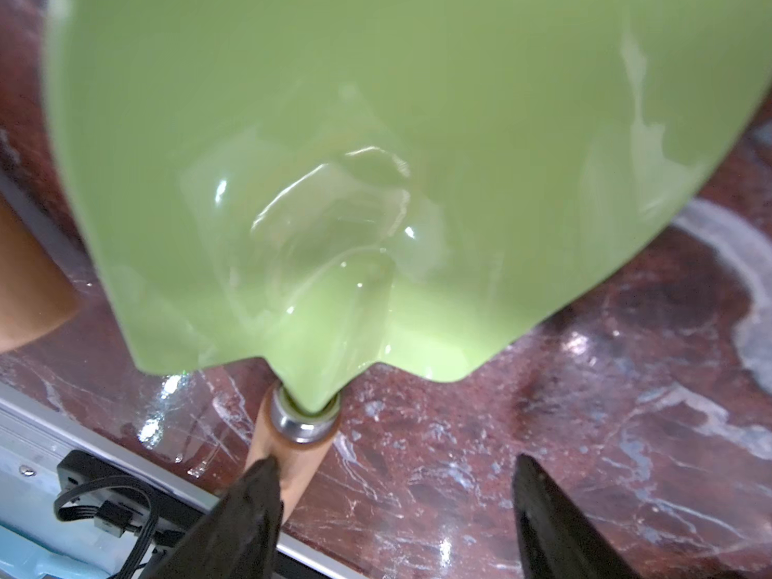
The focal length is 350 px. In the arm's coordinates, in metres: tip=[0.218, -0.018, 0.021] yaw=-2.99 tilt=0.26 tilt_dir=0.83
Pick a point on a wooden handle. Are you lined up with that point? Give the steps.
Wooden handle: pixel (295, 452)
Going straight down, the gripper lands at: (406, 418)
Error right in the picture ≈ -0.028 m
Error up in the picture ≈ 0.005 m, ignoring height (the point only appears below the landing spot because of the viewpoint)
Picture right, in the arm's axes = (cos(yaw), sin(yaw)) = (cos(-2.99), sin(-2.99)) = (-0.989, -0.151)
Picture up, in the arm's axes = (-sin(yaw), cos(yaw)) = (0.151, -0.989)
Move = error right × picture right + error up × picture up = -0.028 × (-0.989, -0.151) + 0.005 × (0.151, -0.989) = (0.028, -0.001) m
New position = tip + move = (0.218, -0.018) + (0.028, -0.001) = (0.246, -0.019) m
Distance to move = √(0.028² + (-0.001)²) = 0.028 m
Lined up (within 0.02 m)? 0.028 ≥ 0.02, so no
